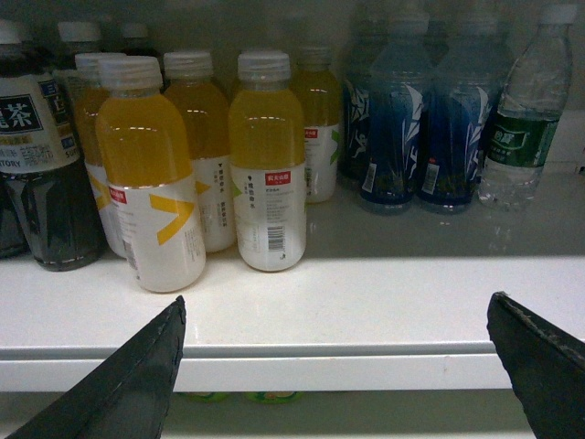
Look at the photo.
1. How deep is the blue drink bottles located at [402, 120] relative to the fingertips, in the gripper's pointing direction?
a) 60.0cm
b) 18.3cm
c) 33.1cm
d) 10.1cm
c)
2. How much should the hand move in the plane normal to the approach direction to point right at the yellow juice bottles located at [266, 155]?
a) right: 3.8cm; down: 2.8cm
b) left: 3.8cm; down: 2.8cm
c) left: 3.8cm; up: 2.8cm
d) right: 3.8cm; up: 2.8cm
b)
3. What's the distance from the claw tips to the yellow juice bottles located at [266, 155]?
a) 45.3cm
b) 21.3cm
b)
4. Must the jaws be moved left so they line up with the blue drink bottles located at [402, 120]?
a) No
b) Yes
a)
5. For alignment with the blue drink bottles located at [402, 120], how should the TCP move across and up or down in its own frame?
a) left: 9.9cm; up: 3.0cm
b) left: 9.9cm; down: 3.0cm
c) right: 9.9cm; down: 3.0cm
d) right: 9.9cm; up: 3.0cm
c)
